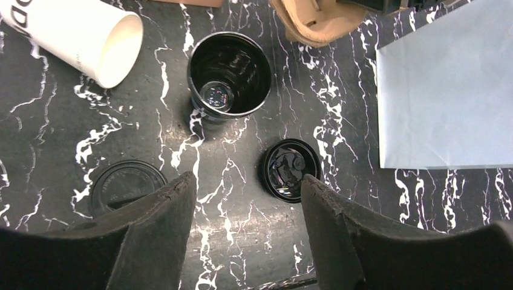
Input: From the camera's view, does the gripper sit left or right of the dark cup at x=228, y=69?
Output: Right
Input: What is the camera-frame offset (left/right, up/down, forward/back) of the dark cup at x=228, y=69 relative to the white cup at x=89, y=32?
Output: Right: 12.7 cm, down: 1.3 cm and forward: 7.4 cm
